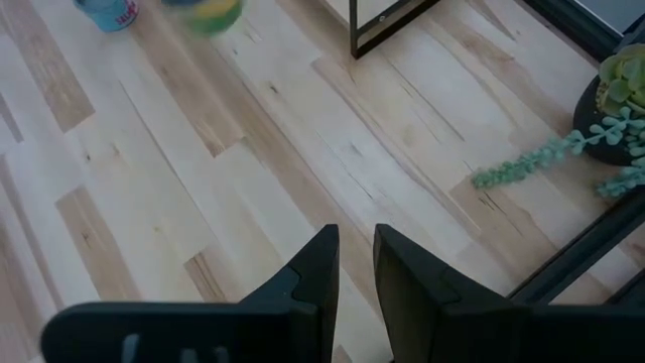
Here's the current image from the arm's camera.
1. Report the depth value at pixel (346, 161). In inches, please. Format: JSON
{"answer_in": 13.9}
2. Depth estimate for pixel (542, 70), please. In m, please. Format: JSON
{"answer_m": 0.361}
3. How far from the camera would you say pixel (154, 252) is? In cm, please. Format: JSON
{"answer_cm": 34.7}
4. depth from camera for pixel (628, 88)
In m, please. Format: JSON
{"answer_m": 0.268}
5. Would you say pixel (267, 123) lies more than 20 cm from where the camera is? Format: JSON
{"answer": true}
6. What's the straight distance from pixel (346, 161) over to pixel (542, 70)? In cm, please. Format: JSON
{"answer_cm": 24.4}
